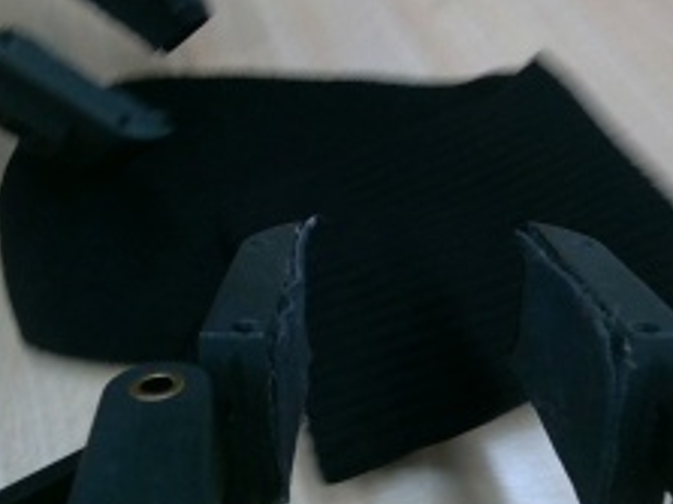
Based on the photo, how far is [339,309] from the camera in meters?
0.127

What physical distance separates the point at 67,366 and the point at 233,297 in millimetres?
88

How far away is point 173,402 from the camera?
0.066 metres

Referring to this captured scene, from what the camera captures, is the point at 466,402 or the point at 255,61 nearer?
the point at 466,402

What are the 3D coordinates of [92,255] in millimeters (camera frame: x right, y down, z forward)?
(-59, 1, 161)

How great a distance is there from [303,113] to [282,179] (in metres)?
0.024

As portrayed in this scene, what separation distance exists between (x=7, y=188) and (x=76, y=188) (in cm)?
1.8

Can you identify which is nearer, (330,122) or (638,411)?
(638,411)

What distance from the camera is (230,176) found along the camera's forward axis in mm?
171

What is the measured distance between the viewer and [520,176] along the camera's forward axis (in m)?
0.151

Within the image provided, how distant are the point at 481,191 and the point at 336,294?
0.045 metres

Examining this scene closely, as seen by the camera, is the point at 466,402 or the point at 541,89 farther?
the point at 541,89

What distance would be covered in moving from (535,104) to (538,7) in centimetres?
5.4

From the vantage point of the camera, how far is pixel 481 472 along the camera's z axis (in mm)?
133

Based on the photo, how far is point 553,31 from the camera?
193 mm

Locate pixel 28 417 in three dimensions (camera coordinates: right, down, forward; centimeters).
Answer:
(-6.7, 3.6, 14.5)

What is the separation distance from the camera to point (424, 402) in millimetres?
129

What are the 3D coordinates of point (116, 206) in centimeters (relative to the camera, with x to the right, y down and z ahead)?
(-5.5, -1.2, 16.7)

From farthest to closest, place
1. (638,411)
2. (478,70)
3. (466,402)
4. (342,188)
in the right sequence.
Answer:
(478,70)
(342,188)
(466,402)
(638,411)

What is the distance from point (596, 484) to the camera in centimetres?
7.6

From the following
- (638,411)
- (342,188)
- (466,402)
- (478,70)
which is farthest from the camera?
(478,70)

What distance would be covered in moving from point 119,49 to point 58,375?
0.338ft

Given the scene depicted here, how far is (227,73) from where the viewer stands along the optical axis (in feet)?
0.621
